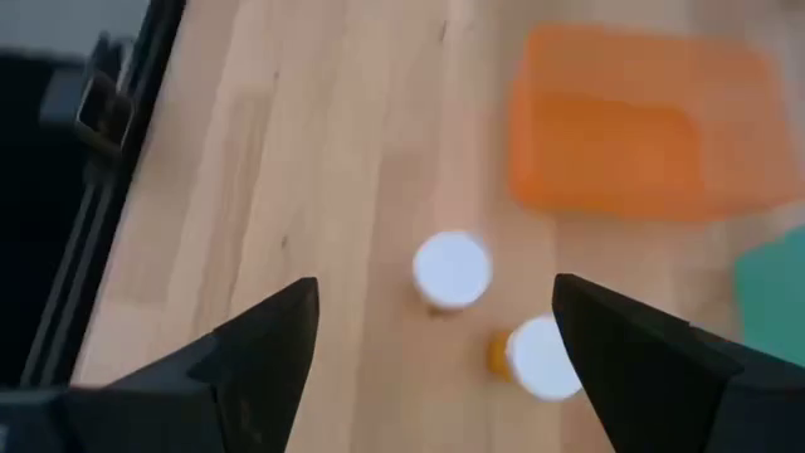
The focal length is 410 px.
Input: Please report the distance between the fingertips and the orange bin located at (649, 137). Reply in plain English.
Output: The orange bin is located 32.6 centimeters from the end effector's fingertips.
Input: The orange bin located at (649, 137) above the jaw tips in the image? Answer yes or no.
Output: Yes.
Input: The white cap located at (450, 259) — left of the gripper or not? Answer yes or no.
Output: No.
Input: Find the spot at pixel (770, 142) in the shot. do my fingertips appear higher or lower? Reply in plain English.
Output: The fingertips are lower in the shot.
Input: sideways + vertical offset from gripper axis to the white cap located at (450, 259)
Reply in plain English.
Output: The sideways and vertical offset from the gripper's axis to the white cap located at (450, 259) is 1.7 centimeters right and 4.6 centimeters down.
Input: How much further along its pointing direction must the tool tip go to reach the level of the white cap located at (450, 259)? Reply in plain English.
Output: The remaining forward travel before the fingers are even with the white cap located at (450, 259) is 11.9 centimeters.
